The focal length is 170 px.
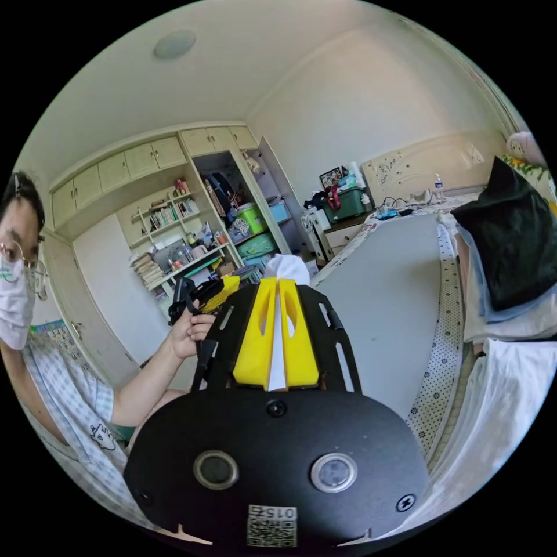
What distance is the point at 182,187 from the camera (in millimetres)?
3090

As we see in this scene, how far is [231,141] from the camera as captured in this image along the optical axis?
2.984 metres

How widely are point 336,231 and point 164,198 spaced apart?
389.7 centimetres

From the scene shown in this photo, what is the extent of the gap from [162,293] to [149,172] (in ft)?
7.993

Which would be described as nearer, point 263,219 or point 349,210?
point 349,210

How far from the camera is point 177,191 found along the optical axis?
10.143ft

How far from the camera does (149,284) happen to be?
2390mm

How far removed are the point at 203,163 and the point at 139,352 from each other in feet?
14.905

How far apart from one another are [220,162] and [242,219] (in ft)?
6.075

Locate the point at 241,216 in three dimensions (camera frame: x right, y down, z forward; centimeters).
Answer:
(-86.1, -150.9, 333.0)

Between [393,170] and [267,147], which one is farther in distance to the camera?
[267,147]

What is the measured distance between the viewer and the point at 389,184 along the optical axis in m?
2.169

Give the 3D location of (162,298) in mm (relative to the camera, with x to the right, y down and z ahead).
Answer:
(-2167, 212, 2572)

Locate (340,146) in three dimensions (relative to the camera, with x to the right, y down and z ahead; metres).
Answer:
(1.099, -2.605, 2.336)

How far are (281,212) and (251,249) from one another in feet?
4.284

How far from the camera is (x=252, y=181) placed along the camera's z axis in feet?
10.505

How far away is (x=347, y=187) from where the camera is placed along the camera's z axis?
7.728ft

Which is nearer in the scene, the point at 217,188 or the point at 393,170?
the point at 393,170

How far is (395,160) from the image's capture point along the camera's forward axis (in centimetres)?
185.5

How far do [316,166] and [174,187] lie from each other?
3.356 meters

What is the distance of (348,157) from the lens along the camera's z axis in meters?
2.395
